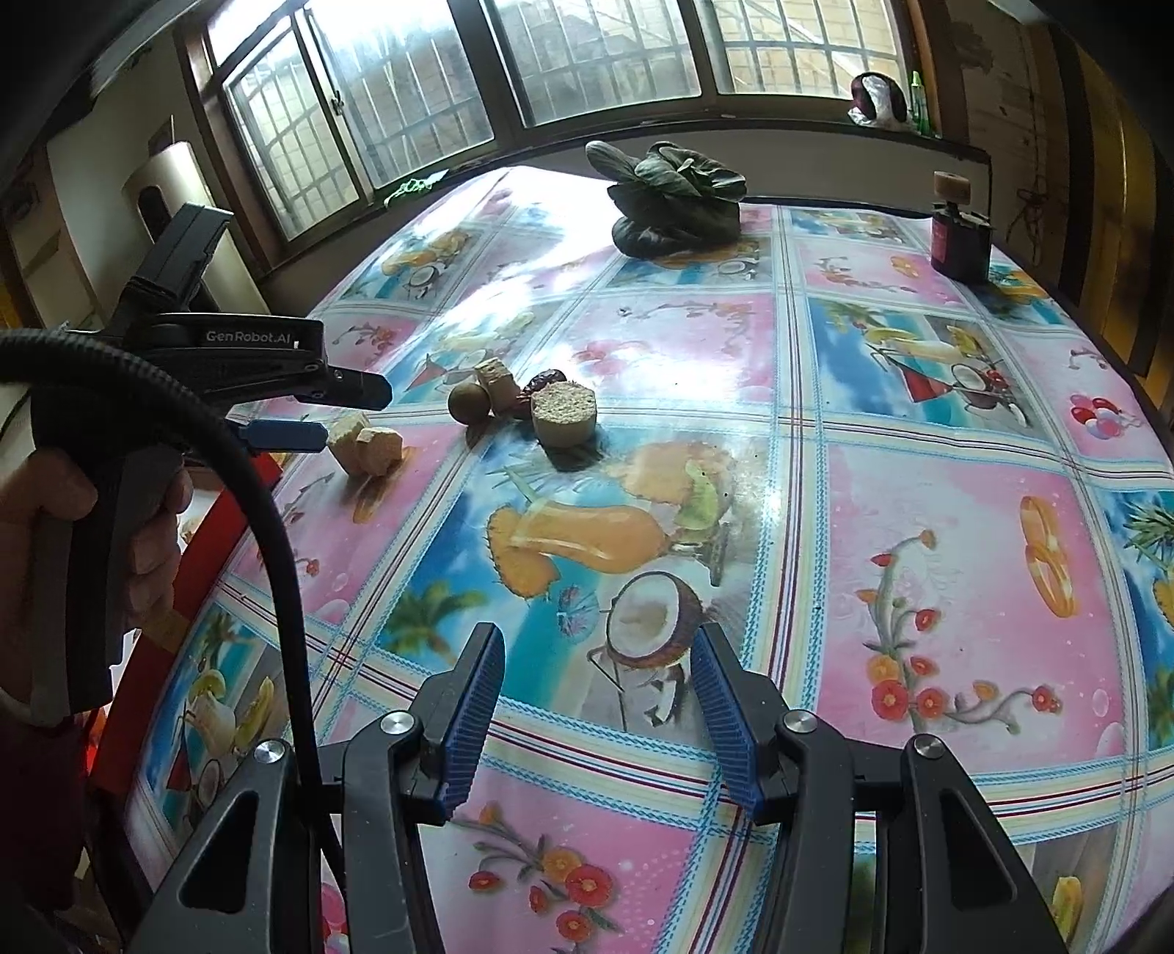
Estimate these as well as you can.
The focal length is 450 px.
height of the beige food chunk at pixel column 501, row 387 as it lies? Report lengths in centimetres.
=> 2.4
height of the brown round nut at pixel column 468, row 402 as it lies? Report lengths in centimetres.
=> 2.1
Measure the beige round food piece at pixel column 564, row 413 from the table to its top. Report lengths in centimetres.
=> 1.8
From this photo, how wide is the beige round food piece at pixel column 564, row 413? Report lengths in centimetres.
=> 2.8
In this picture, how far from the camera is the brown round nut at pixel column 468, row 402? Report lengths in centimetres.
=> 21.7
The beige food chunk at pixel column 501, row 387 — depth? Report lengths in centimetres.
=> 22.0
